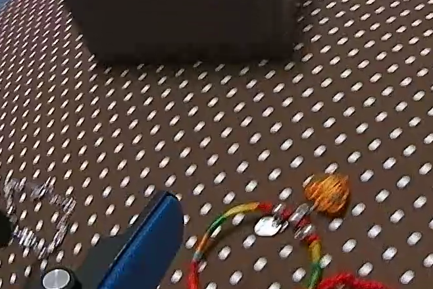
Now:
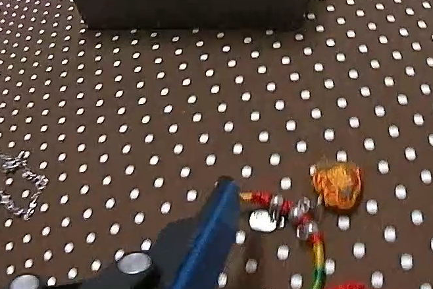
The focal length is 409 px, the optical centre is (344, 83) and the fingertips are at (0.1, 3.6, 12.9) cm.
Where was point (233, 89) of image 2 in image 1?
[235, 115]
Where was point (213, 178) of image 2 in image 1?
[223, 193]
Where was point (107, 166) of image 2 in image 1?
[129, 189]
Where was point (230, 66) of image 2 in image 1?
[231, 95]
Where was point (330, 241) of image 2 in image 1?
[325, 240]
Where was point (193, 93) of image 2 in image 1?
[200, 120]
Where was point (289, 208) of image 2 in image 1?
[289, 214]
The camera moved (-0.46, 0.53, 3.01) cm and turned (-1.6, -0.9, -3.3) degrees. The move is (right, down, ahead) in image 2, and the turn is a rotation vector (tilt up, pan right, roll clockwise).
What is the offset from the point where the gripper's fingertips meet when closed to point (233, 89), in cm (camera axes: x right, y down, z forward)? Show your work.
Match in image 1: (235, 115)
Lens distortion: small
With the camera's turn undone = (235, 115) rotated by (1.6, 0.9, 3.3) degrees = (241, 97)
Parallax in x = 241 - 233 = 8 px, too small to triangulate
Depth ≈ 19.4 cm
Right of the camera = (x - centre x) * depth / focal length = (233 - 344) * 19.4 / 409 = -5.3 cm
Down from the camera = (y - centre y) * depth / focal length = (89 - 83) * 19.4 / 409 = 0.3 cm
Offset = (right, down, depth) - fingertips = (-5.3, 0.3, 19.4) - (0.1, 3.6, 12.9) = (-5.4, -3.3, 6.5) cm
Between the fingers? no
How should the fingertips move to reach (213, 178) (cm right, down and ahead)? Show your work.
Match in image 1: (223, 193)
Lens distortion: too large to triangulate
Depth ≈ 16.1 cm
Right of the camera ≈ -5.5 cm
Down from the camera ≈ 4.0 cm
Offset = (right, down, depth) - fingertips = (-5.5, 4.0, 16.1) - (0.1, 3.6, 12.9) = (-5.6, 0.4, 3.2) cm
Between the fingers? no
